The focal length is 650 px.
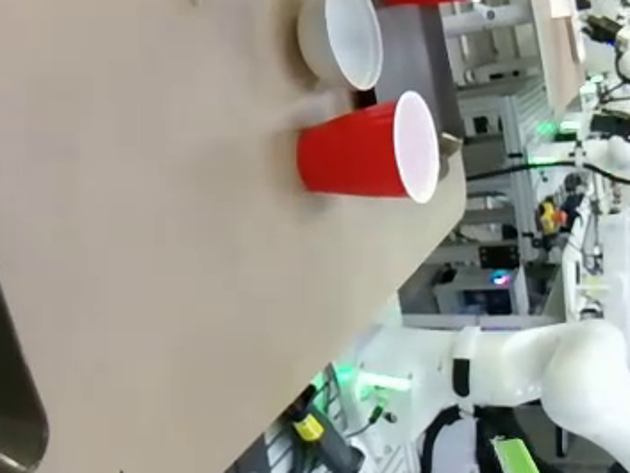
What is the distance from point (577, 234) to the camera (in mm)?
2462

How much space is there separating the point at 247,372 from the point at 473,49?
412.0 cm

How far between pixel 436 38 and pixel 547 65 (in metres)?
1.20

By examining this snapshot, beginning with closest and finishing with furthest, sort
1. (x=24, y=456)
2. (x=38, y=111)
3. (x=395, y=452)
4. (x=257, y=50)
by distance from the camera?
(x=24, y=456), (x=38, y=111), (x=257, y=50), (x=395, y=452)

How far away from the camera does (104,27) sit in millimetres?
391

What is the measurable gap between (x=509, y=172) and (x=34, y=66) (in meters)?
2.13

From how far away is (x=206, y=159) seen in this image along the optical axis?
479mm

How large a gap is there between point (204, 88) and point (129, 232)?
0.14 meters

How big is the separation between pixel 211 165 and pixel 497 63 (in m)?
4.12

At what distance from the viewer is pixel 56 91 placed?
35.8cm

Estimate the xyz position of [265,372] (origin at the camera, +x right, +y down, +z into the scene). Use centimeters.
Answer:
(-4.1, 11.4, 53.3)

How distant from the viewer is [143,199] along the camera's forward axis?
42.0 cm

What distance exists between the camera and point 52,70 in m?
0.36

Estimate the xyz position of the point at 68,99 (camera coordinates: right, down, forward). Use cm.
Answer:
(-14.9, -8.3, 36.6)

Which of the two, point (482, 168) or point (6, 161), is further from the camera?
point (482, 168)

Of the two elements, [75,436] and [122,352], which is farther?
[122,352]

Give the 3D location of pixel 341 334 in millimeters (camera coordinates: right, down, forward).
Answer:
(27, 99, 648)

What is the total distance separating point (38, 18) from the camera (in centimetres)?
34.5

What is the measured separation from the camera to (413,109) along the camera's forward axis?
1.859 ft

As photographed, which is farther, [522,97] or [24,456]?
[522,97]

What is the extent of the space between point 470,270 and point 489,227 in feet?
1.04

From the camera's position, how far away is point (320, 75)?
0.59 metres

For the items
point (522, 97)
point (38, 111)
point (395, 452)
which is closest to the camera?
point (38, 111)
